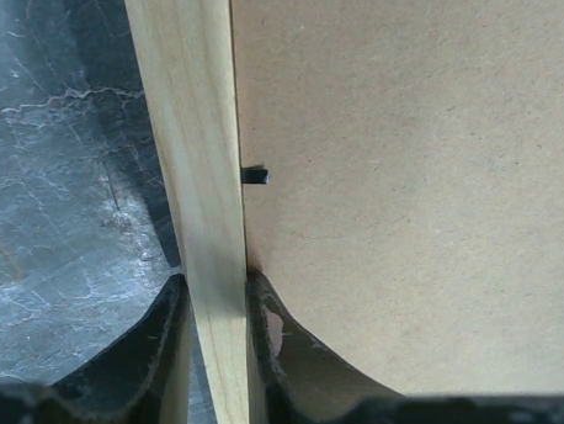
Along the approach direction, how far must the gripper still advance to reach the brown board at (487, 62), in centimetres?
1.3 centimetres
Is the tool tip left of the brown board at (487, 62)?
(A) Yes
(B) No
A
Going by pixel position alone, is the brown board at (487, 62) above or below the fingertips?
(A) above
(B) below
A
